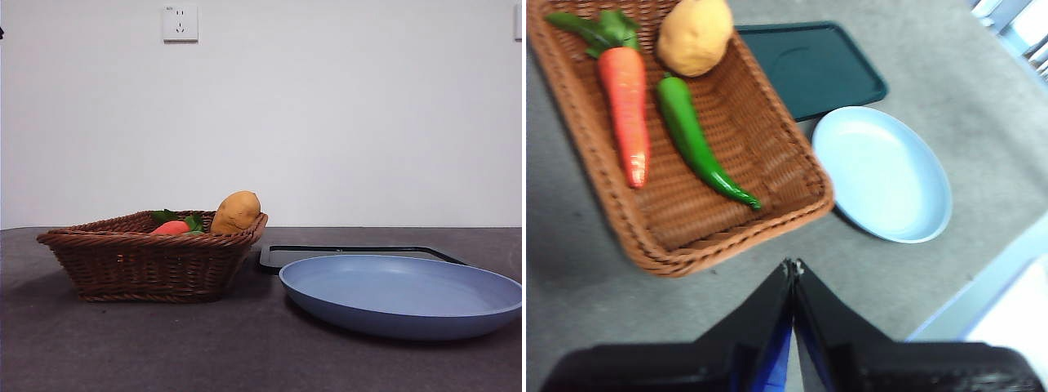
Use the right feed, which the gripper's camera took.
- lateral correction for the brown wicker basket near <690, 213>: Left.
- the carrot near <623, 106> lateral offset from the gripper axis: 15.1 centimeters to the left.
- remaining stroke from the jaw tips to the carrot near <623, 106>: 22.3 centimeters.
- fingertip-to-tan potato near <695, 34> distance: 31.5 centimeters.
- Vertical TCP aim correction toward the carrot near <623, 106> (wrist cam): Up.
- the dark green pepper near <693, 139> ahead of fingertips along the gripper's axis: 23.0 centimeters.
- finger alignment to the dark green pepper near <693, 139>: 9.3 centimeters to the left / 0.0 centimeters up.
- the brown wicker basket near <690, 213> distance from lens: 34.1 centimeters.
